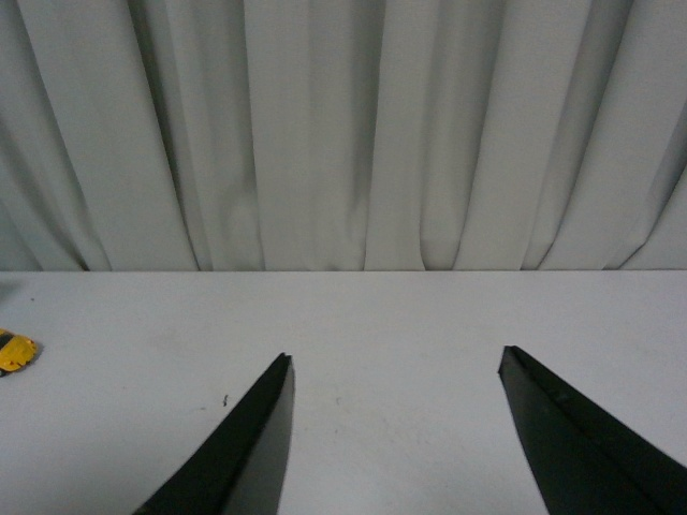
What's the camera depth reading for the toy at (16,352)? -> The toy at (16,352) has a depth from the camera of 439 mm.
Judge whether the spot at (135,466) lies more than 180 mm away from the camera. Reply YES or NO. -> YES
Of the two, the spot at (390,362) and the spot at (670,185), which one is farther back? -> In this photo, of the spot at (390,362) and the spot at (670,185), the more distant one is the spot at (670,185).
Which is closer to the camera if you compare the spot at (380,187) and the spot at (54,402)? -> Of the spot at (380,187) and the spot at (54,402), the camera is closer to the spot at (54,402).
